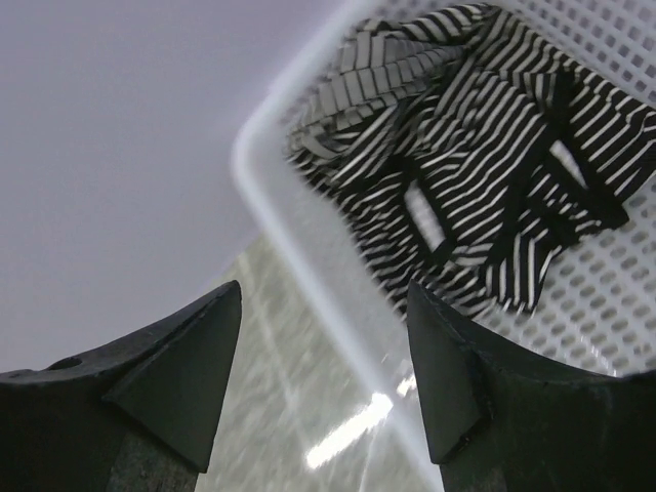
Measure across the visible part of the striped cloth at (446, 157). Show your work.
Actual size ~ 21.4 cm
Opposite edges: (327, 77), (574, 243)
Size in the image = sqrt((574 - 327)**2 + (243 - 77)**2) = 298 px
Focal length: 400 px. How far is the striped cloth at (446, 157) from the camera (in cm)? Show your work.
Depth = focal length * actual size / size in the image = 400 * 21.4 / 298 = 28.7 cm
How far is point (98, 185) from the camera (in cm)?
27.1
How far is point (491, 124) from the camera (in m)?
0.308
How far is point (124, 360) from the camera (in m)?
0.080
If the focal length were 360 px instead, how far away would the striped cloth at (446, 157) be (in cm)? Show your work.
Depth = focal length * actual size / size in the image = 360 * 21.4 / 298 = 25.9 cm
